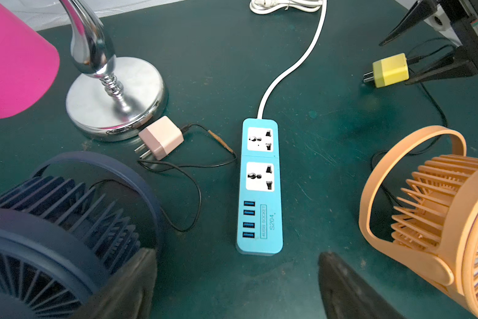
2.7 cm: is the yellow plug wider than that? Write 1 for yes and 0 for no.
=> 1
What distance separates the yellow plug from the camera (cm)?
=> 31.5
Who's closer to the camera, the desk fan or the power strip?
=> desk fan
